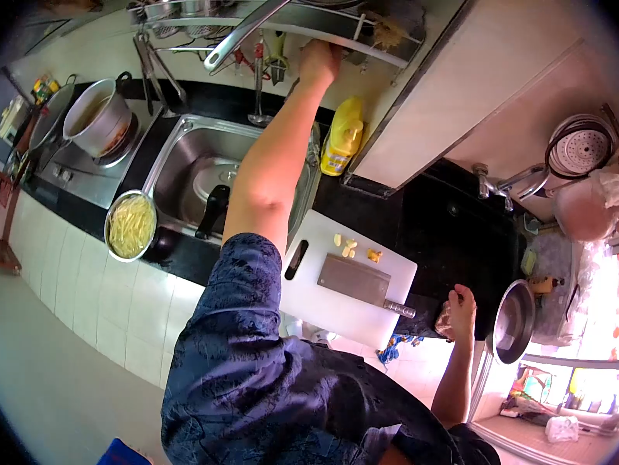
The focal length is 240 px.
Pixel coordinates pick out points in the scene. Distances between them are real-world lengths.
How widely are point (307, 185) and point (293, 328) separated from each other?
837mm

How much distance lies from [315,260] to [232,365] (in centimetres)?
47.9

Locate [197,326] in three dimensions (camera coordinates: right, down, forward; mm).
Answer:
(-93, 77, 169)

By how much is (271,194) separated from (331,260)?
1.174 feet

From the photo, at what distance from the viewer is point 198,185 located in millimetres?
710

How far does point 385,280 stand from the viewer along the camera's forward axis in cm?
61.2

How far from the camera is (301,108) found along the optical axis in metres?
0.317

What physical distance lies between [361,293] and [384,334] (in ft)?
0.462

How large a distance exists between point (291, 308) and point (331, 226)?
0.779 ft

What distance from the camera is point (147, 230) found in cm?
51.8

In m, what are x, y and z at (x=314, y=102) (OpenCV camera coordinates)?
(0.007, -0.208, 0.340)

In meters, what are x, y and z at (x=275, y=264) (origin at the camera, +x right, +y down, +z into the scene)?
(-0.035, 0.033, 0.244)

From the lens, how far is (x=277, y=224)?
11.39 inches

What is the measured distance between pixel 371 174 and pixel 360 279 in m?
0.273

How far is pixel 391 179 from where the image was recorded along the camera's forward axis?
57.3 cm

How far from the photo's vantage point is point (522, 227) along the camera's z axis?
2.409 ft

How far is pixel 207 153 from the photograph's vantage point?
2.718 feet

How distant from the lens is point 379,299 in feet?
1.955
